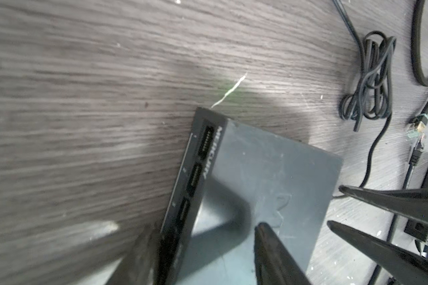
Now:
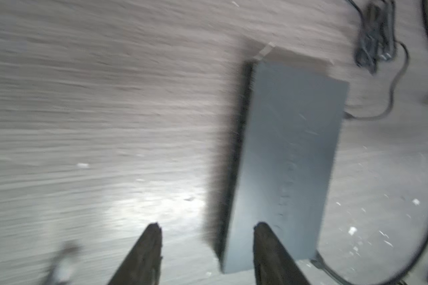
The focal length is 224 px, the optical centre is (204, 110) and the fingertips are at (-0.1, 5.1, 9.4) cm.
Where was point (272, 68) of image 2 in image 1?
[244, 136]
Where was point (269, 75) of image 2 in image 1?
[238, 149]
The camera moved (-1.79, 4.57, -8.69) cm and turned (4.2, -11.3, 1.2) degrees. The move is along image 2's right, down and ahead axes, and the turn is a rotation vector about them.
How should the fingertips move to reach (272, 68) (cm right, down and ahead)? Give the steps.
Match in image 1: (244, 136)
Lens distortion: small
Corrected for the turn = (244, 136) rotated by (-4.2, 11.3, -1.2) degrees = (293, 153)
Parallax in y = 153 − 68 = 85 px
Pixels from centre = 153 − 110 = 43 px
Depth = (focal length × move down − pixels from centre × move ahead) ÷ parallax = (224 × 4.57 − 43 × (-8.69)) ÷ 85 = (1023.68 − (-373.67)) ÷ 85 = 1397.35 ÷ 85 = 16.4 cm
Right of the camera ≈ 5.0 cm
Down from the camera ≈ -2.9 cm
Offset = (right, down, depth) − fingertips = (5.0, -2.9, 16.4) − (-0.1, 5.1, 9.4) = (5.1, -8.0, 7.0) cm
Would the fingertips close on that exact spot? no
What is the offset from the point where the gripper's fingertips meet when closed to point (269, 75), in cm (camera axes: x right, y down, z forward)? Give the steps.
Match in image 1: (238, 149)
Lens distortion: small
Corrected for the turn = (238, 149) rotated by (-4.2, 11.3, -1.2) degrees = (287, 167)
Parallax in y = 167 − 75 = 92 px
Pixels from centre = 167 − 110 = 57 px
Depth = (focal length × move down − pixels from centre × move ahead) ÷ parallax = (224 × 4.57 − 57 × (-8.69)) ÷ 92 = (1023.68 − (-495.33)) ÷ 92 = 1519.01 ÷ 92 = 16.5 cm
Right of the camera ≈ 4.7 cm
Down from the camera ≈ -2.4 cm
Offset = (right, down, depth) − fingertips = (4.7, -2.4, 16.5) − (-0.1, 5.1, 9.4) = (4.8, -7.5, 7.1) cm
Would the fingertips close on that exact spot? no
